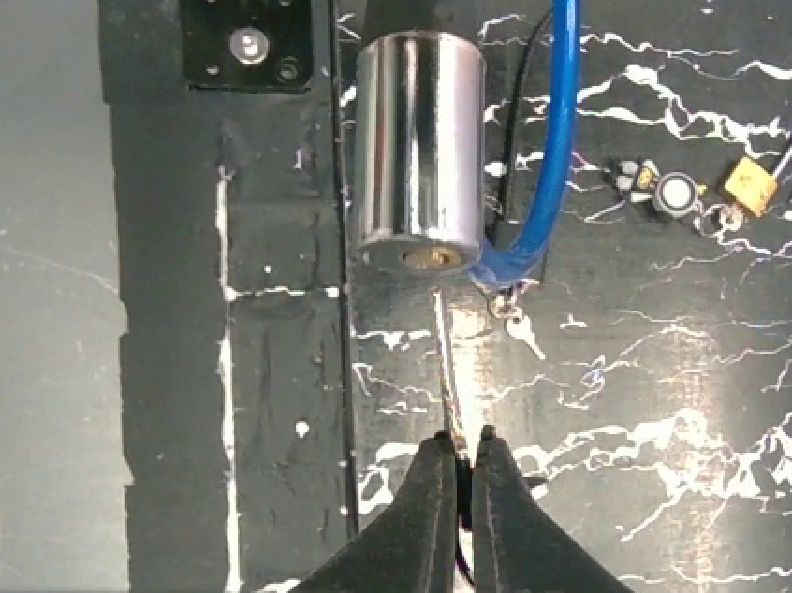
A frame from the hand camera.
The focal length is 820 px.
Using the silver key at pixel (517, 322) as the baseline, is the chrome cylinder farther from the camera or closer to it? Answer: closer
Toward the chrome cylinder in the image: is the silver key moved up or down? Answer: up
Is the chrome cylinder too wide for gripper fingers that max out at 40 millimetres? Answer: nope
